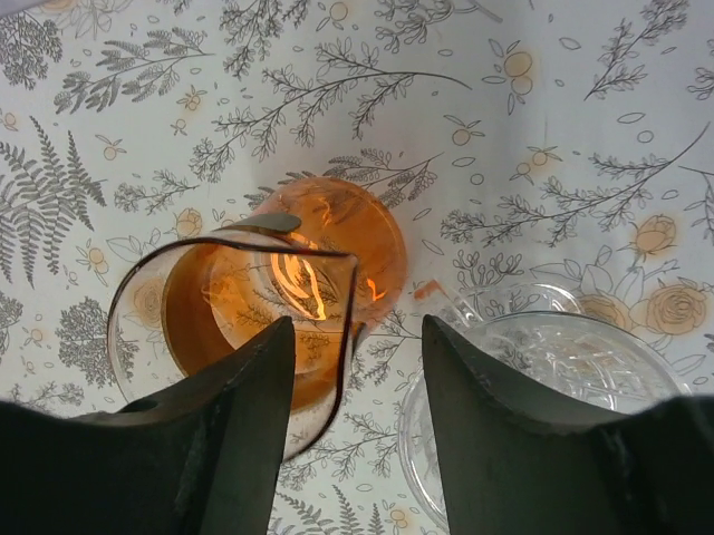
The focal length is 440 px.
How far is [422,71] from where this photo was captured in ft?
0.719

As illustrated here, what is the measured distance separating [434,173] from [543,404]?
0.171 meters

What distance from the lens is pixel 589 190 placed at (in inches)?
8.43

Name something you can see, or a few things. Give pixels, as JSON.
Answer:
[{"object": "clear cone", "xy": [145, 324]}]

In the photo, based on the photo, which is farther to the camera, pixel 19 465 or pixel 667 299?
pixel 667 299

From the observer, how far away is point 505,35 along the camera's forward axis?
208 millimetres

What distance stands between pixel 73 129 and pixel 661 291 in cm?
34.5

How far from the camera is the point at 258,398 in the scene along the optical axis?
0.095 meters

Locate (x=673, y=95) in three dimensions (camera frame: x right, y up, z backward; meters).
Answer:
(0.144, 0.082, -0.199)

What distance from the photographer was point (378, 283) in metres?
0.239

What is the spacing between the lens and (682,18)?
0.193 m

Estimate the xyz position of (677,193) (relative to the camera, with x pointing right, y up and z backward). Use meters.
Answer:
(0.151, 0.038, -0.207)

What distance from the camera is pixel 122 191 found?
26.7 centimetres

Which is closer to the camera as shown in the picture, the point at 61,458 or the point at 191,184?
the point at 61,458

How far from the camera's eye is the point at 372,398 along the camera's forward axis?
0.260 meters

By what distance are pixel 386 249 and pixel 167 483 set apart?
190 mm

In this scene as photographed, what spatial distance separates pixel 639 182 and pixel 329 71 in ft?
0.539

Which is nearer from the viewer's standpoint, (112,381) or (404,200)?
(404,200)
